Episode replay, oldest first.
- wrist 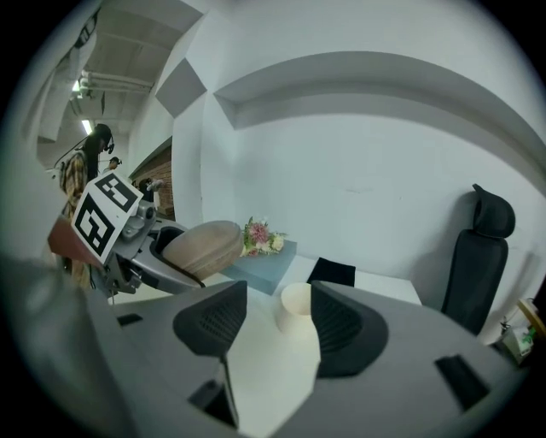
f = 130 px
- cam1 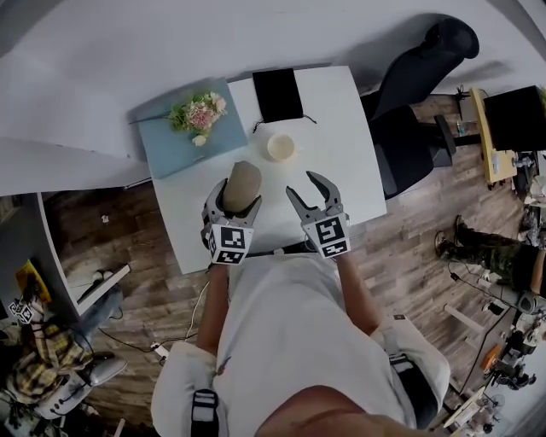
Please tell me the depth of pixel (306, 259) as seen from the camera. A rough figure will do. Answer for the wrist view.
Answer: Around 20 in.
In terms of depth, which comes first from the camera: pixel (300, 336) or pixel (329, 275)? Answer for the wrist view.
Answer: It looks like pixel (300, 336) is nearer.
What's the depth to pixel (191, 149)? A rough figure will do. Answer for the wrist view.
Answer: It's roughly 20 in from the lens.
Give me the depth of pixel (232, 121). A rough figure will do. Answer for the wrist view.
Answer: Roughly 23 in.
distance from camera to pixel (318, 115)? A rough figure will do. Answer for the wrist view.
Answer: I'd say 16 in.
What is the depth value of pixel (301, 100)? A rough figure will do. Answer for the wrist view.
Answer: About 17 in from the camera.
